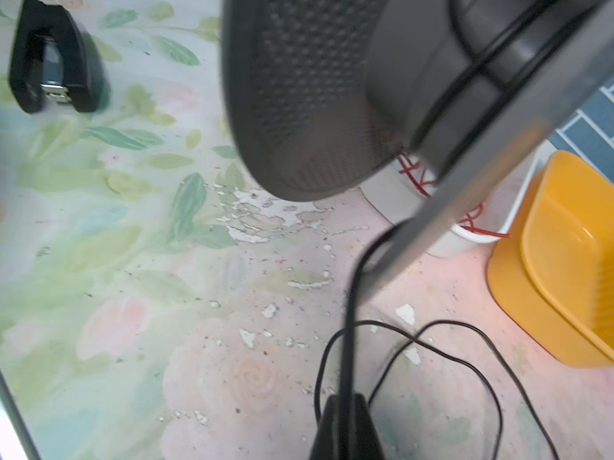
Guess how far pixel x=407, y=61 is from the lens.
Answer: Around 4.0 in.
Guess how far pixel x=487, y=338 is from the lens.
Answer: Around 11.0 in.
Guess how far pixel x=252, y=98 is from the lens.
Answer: Around 3.7 in.
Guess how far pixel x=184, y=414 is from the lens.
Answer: Around 8.1 in.
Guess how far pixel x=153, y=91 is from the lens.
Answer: Around 12.7 in.
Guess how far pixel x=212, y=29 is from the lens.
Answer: Around 15.4 in.
